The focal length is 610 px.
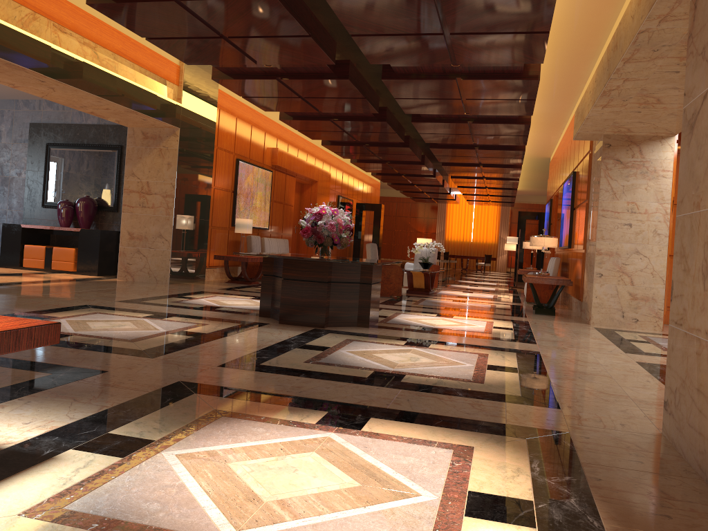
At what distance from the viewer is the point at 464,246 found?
3342 cm

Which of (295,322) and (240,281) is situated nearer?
(295,322)

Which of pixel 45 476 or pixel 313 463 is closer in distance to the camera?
pixel 45 476

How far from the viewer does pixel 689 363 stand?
117 inches

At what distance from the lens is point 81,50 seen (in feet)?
27.3

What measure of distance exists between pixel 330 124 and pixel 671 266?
21.7ft

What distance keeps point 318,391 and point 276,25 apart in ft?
14.9

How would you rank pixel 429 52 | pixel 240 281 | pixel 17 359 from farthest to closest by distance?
pixel 240 281
pixel 429 52
pixel 17 359

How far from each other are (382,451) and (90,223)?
35.4 ft

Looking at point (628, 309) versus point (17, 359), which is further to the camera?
point (628, 309)

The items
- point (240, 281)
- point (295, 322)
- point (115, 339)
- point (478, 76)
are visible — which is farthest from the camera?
point (240, 281)

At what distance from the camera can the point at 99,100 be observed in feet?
29.0

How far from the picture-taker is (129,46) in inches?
366

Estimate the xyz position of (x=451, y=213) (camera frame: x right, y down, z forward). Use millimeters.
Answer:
(5334, -1521, 33640)

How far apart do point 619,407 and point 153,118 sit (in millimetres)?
8394

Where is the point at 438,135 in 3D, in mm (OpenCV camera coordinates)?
(1738, -2175, 12675)

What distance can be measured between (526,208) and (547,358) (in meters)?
28.3

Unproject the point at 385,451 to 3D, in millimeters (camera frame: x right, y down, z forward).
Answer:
(141, 945, 2745)

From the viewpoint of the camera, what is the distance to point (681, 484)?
8.50 feet

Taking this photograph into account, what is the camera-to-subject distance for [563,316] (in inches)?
386

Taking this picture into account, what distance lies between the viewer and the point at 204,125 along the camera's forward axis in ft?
37.9

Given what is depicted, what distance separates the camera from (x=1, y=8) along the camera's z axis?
698cm

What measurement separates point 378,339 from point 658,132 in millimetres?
5177
